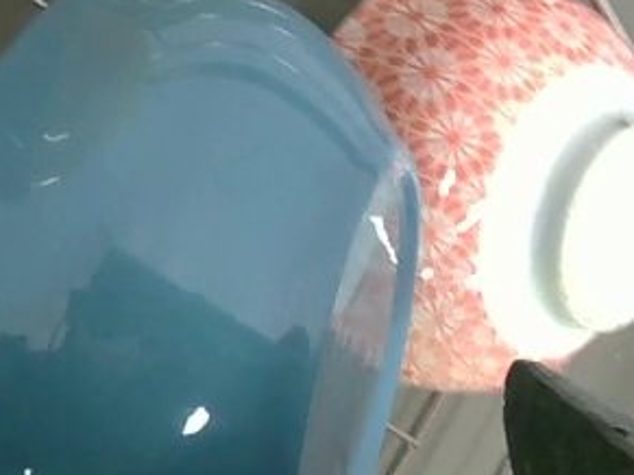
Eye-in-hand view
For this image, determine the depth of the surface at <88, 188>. around 88 mm
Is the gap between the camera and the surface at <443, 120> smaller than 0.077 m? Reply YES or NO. NO
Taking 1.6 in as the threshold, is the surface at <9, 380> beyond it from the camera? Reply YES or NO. YES
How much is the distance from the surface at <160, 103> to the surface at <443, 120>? around 102 mm
